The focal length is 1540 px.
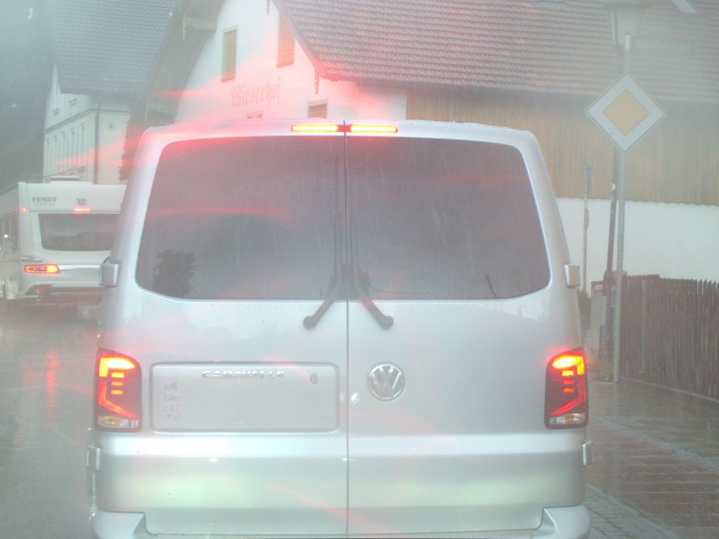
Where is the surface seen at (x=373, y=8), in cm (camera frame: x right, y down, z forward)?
(31, -576, 3410)

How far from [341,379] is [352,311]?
0.23 m

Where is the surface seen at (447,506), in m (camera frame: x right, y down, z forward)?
(0.30, 0.81, 5.27)

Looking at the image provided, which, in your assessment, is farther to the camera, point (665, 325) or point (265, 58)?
point (265, 58)

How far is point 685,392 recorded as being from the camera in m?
15.0

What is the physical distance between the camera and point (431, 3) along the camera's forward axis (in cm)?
3517

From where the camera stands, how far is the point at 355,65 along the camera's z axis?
104ft

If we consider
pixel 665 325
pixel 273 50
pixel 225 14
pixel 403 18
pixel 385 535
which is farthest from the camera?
pixel 225 14

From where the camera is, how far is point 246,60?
3888cm

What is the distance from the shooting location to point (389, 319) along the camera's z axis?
5.29 m

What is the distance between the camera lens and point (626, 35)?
3574 centimetres

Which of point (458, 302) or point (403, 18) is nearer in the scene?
point (458, 302)

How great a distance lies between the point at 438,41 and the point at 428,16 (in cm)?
110

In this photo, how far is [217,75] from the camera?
41.0m

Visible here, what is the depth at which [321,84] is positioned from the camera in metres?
34.5

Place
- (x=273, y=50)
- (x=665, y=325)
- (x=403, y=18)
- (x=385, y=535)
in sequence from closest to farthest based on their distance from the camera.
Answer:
(x=385, y=535) < (x=665, y=325) < (x=403, y=18) < (x=273, y=50)

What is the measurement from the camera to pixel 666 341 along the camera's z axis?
1493cm

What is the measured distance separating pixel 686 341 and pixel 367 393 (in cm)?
961

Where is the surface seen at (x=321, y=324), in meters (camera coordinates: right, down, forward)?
(-0.13, 0.19, 5.25)

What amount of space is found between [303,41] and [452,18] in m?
3.62

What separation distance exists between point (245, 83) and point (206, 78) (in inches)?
119

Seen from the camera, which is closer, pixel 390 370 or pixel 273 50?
pixel 390 370

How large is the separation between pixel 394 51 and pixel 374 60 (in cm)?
79
